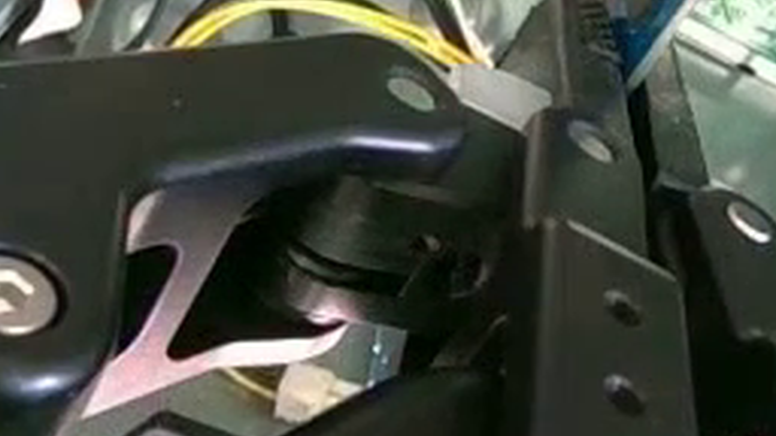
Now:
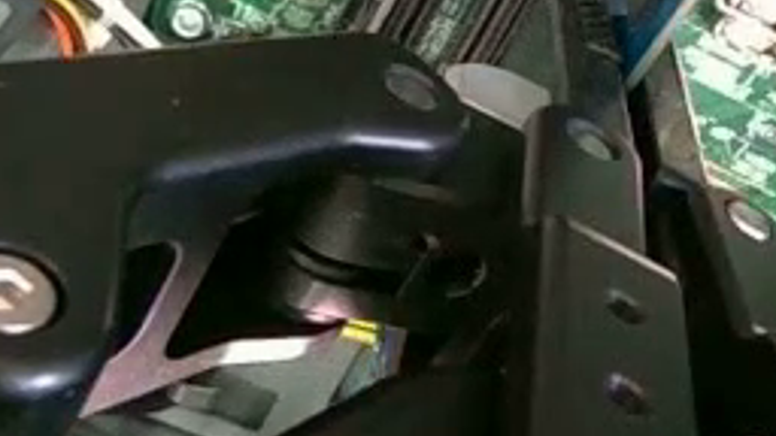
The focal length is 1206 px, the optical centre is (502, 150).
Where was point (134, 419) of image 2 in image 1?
hidden
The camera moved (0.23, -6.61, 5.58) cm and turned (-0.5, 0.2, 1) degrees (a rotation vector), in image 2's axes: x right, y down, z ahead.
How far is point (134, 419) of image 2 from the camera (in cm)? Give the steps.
In image 1: hidden, so can't triangulate
Depth by eye ≈ 29.4 cm
